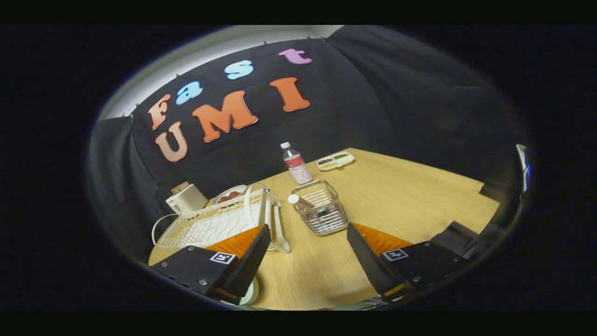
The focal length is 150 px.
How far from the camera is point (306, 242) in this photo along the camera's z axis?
0.267 metres

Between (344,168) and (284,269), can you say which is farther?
(344,168)

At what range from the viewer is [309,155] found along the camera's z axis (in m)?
0.805

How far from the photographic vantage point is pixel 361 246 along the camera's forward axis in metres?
0.100

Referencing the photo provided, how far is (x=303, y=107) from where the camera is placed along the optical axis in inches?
28.39

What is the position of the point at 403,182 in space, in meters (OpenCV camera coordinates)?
(0.239, 0.023, 0.307)

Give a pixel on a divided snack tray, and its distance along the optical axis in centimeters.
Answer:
(336, 160), 61.2 centimeters

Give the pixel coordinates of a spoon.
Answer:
[298, 201]

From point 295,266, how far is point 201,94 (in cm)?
99.2

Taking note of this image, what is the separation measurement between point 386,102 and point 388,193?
725 mm

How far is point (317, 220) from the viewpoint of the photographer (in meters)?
0.253

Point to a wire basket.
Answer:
(322, 213)

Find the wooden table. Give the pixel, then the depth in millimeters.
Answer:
(401, 205), 244 millimeters

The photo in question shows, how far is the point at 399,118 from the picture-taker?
0.681 meters

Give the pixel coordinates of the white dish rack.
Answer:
[209, 226]

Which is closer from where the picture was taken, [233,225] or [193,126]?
[233,225]

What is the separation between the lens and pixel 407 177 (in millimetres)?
314

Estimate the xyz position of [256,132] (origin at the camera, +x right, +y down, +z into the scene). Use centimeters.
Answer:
(-23.5, -24.6, 73.4)

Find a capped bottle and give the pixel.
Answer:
(296, 163)

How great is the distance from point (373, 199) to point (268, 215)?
25.0 centimetres

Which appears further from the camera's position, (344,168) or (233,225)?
(344,168)

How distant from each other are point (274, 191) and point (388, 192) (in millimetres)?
411

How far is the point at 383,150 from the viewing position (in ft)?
2.733
